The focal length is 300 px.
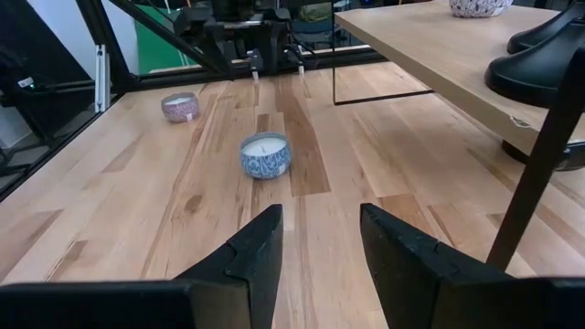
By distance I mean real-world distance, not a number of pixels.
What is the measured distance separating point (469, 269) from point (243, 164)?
0.311 metres

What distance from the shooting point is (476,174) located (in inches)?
13.04

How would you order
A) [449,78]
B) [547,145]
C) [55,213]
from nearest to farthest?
1. [547,145]
2. [449,78]
3. [55,213]

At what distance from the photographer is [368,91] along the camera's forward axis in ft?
1.844

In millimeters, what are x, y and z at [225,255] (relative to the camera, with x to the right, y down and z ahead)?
(-17, 21, 67)

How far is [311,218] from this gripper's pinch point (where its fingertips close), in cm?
19.2

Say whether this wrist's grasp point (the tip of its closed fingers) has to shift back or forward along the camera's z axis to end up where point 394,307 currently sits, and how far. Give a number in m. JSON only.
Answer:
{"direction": "back", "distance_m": 0.030}

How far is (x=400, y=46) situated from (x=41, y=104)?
807mm

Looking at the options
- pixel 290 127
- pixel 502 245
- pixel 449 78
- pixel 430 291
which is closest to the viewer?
pixel 430 291

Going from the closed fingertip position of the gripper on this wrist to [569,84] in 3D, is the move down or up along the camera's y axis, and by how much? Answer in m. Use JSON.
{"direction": "up", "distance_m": 0.046}

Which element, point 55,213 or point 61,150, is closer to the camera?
point 55,213

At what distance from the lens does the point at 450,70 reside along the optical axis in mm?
186

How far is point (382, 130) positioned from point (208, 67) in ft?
1.528

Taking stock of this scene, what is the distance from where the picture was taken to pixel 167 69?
813 millimetres

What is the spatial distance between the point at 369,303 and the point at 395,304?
15.7cm

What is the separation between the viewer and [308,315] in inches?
8.50

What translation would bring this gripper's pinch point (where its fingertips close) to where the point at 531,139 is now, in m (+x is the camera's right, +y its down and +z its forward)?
(0.085, -0.029, 0.011)

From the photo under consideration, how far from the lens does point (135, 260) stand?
0.891 ft

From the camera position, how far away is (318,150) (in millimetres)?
404

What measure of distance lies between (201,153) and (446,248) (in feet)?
1.302

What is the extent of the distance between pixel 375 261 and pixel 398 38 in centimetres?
24.0

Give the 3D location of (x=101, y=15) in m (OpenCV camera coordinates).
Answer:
(-0.411, -0.312, 0.613)

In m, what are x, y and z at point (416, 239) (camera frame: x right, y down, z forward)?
(0.030, 0.019, 0.076)

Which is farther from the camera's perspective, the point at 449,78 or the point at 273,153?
the point at 273,153

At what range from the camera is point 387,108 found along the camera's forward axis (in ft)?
1.628

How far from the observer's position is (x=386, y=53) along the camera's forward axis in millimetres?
263

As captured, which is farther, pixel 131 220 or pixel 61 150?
pixel 61 150
